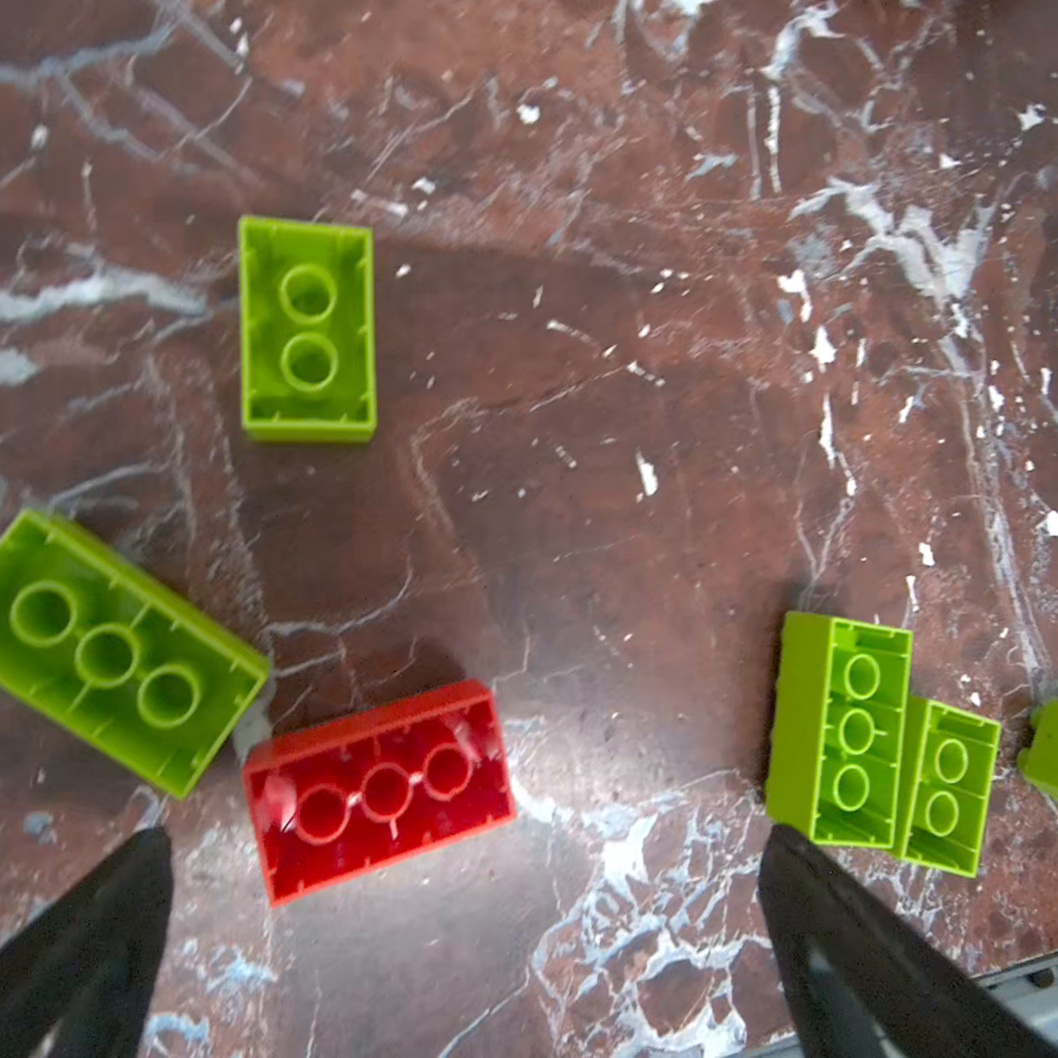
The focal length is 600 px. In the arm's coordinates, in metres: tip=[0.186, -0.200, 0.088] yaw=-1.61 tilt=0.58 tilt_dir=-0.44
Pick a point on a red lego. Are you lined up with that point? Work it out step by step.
Red lego: pixel (381, 784)
Where the gripper would land: (398, 751)
Error right in the image: about -0.005 m
Error up in the image: about -0.008 m
Image right, in the arm's axes = (cos(yaw), sin(yaw)) = (cos(-1.61), sin(-1.61)) = (-0.039, -0.999)
Image up, in the arm's axes = (-sin(yaw), cos(yaw)) = (0.999, -0.039)
Move = error right * image right + error up * image up = -0.005 * (-0.039, -0.999) + (-0.008) * (0.999, -0.039) = (-0.008, 0.005) m
New position = tip + move = (0.186, -0.200) + (-0.008, 0.005) = (0.178, -0.195) m
Length of the move = sqrt((-0.008)^2 + 0.005^2) = 0.009 m
Lined up (within 0.02 m)? 0.009 < 0.02, so yes
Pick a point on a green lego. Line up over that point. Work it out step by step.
Green lego: pixel (63, 622)
Where the gripper would land: (398, 751)
Error right in the image: about -0.078 m
Error up in the image: about 0.033 m
Image right, in the arm's axes = (cos(yaw), sin(yaw)) = (cos(-1.61), sin(-1.61)) = (-0.039, -0.999)
Image up, in the arm's axes = (-sin(yaw), cos(yaw)) = (0.999, -0.039)
Move = error right * image right + error up * image up = -0.078 * (-0.039, -0.999) + 0.033 * (0.999, -0.039) = (0.036, 0.077) m
New position = tip + move = (0.186, -0.200) + (0.036, 0.077) = (0.222, -0.123) m
Length of the move = sqrt(0.036^2 + 0.077^2) = 0.085 m
Lined up to begin with (within 0.02 m)? 0.085 >= 0.02, so no
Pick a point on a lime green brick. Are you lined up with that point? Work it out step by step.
Lime green brick: pixel (951, 743)
Where the gripper would land: (398, 751)
Error right in the image: about 0.184 m
Error up in the image: about -0.011 m
Image right, in the arm's axes = (cos(yaw), sin(yaw)) = (cos(-1.61), sin(-1.61)) = (-0.039, -0.999)
Image up, in the arm's axes = (-sin(yaw), cos(yaw)) = (0.999, -0.039)
Move = error right * image right + error up * image up = 0.184 * (-0.039, -0.999) + (-0.011) * (0.999, -0.039) = (-0.018, -0.183) m
New position = tip + move = (0.186, -0.200) + (-0.018, -0.183) = (0.168, -0.383) m
Length of the move = sqrt((-0.018)^2 + (-0.183)^2) = 0.184 m
Lined up (within 0.02 m)? 0.184 >= 0.02, so no
